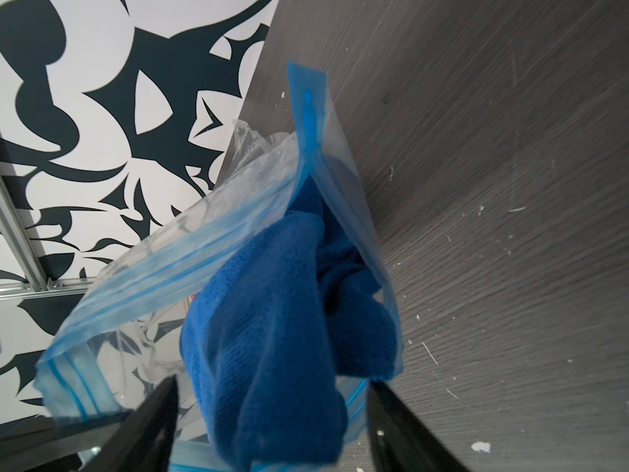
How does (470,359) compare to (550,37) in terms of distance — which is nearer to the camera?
(550,37)

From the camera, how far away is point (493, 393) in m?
0.187

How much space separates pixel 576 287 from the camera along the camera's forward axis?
0.518ft

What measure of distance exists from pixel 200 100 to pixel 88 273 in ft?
2.081

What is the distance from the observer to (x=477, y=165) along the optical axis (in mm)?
191

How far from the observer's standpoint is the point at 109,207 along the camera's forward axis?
564 mm

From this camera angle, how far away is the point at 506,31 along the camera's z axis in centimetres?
17.7

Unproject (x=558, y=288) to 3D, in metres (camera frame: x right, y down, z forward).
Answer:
(0.129, 0.027, 0.164)

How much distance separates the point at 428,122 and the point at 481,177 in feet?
0.181

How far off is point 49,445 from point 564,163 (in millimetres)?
300

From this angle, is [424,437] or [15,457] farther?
[15,457]

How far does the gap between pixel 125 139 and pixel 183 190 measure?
173mm

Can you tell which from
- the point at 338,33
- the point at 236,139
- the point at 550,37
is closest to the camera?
the point at 550,37

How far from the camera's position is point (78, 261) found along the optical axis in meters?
0.653

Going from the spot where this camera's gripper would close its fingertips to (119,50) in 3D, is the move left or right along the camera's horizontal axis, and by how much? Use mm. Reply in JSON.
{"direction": "left", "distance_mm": 281}

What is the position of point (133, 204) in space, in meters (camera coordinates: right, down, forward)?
(-0.443, -0.072, 0.588)

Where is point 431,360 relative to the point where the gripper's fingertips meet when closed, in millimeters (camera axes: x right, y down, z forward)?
(101, 38, 123)

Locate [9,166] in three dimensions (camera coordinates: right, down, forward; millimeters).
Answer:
(-557, -119, 405)

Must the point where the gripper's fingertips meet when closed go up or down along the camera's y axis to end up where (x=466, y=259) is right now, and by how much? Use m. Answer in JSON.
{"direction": "up", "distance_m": 0.036}

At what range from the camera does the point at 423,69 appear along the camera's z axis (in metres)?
0.216

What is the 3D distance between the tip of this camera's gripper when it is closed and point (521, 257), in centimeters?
16.1

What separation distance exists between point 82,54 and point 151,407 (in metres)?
0.500

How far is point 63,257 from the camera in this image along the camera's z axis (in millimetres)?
624

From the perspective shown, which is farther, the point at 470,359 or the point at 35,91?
the point at 35,91

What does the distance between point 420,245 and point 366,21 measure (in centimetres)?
19.8

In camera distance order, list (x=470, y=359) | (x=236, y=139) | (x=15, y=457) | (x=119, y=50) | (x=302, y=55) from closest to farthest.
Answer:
1. (x=15, y=457)
2. (x=470, y=359)
3. (x=302, y=55)
4. (x=119, y=50)
5. (x=236, y=139)

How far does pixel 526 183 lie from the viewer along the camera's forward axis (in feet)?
0.565
